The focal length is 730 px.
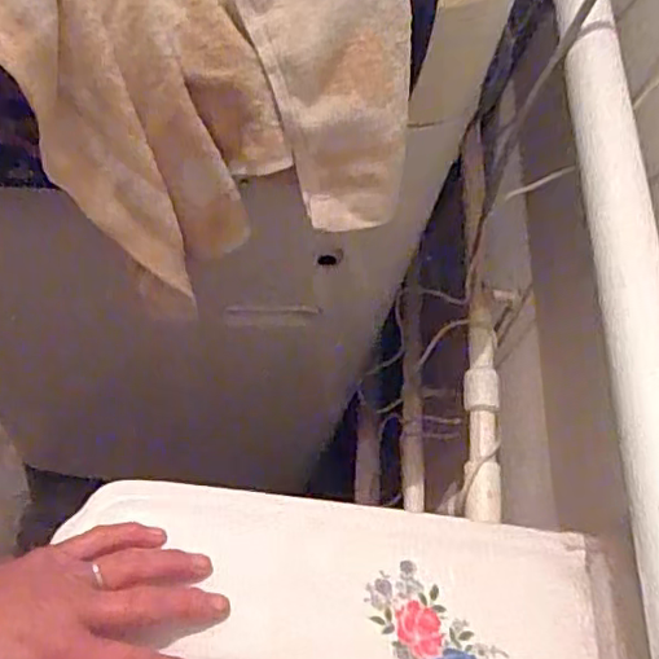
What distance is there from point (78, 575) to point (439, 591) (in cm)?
20.5

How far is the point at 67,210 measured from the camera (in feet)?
3.987

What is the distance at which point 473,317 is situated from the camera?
26.86 inches

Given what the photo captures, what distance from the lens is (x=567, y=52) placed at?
51.9cm

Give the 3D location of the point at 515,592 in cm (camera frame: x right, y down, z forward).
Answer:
(10.2, 15.2, 44.0)

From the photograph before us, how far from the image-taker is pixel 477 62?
18.81 inches

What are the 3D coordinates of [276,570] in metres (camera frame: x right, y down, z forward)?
(-0.033, 0.139, 0.415)

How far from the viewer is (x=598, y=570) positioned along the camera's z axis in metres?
0.457

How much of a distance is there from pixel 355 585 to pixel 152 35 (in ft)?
1.066

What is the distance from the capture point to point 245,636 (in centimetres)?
39.5

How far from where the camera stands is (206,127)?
1.390 feet

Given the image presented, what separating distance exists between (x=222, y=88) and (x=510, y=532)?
0.311 meters

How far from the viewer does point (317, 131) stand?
426 mm

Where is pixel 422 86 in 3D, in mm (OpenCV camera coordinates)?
(50, -145, 469)

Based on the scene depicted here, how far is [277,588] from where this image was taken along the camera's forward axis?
0.411 metres

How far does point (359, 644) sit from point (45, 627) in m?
0.171
